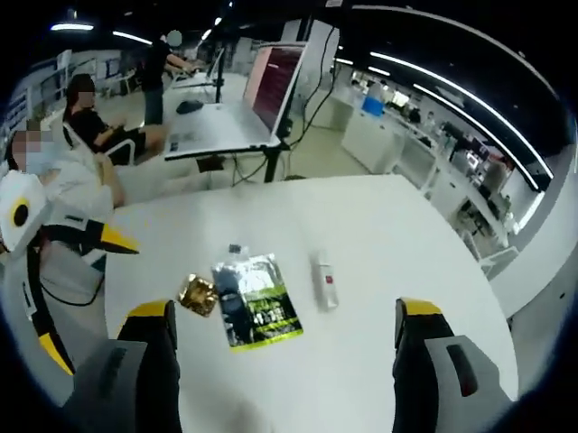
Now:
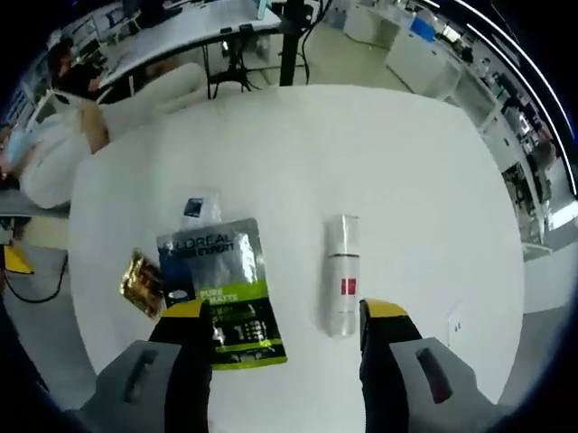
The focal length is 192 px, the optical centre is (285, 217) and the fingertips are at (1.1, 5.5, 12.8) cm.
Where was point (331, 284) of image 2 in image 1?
[320, 280]
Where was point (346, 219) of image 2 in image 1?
[322, 250]
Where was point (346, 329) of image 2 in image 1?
[330, 301]
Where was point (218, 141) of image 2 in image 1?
[241, 213]
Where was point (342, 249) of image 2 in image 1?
[322, 263]
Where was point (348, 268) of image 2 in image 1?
[327, 271]
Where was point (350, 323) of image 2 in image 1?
[333, 297]
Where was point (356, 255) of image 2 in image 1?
[330, 265]
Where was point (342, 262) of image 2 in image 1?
[324, 268]
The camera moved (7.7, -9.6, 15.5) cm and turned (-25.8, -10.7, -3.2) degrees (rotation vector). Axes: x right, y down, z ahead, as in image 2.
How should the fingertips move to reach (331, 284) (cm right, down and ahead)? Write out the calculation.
In image 1: (320, 280)
Lens distortion: small
Corrected for the turn = (320, 280) rotated by (25.8, 10.7, 3.2) degrees = (356, 195)
Disparity in y = 195 - 284 = -89 px
Pixels from centre = 195 - 217 = -22 px
Depth = (focal length * move down - pixels from centre * move ahead) / disparity = (192 * (-9.6) - (-22) * 15.5) / (-89) = (-1843.2 - (-341)) / (-89) = -1502.2 / (-89) = 16.9 cm
Right of the camera: about 4.3 cm
Down from the camera: about 6.3 cm
Offset = (right, down, depth) - fingertips = (4.3, 6.3, 16.9) - (1.1, 5.5, 12.8) = (3.2, 0.8, 4.1) cm
Between the fingers? no
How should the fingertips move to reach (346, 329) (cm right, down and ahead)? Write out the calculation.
In image 1: (330, 301)
Lens distortion: significant, but it mostly cancels in the depth
Corrected for the turn = (330, 301) rotated by (25.8, 10.7, 3.2) degrees = (362, 215)
Disparity in y = 215 - 329 = -114 px
Pixels from centre = 215 - 217 = -2 px
Depth = (focal length * move down - pixels from centre * move ahead) / disparity = (192 * (-9.6) - (-2) * 15.5) / (-114) = (-1843.2 - (-31)) / (-114) = -1812.2 / (-114) = 15.9 cm
Right of the camera: about 6.0 cm
Down from the camera: about 11.0 cm
Offset = (right, down, depth) - fingertips = (6.0, 11.0, 15.9) - (1.1, 5.5, 12.8) = (4.9, 5.5, 3.1) cm
Between the fingers? no
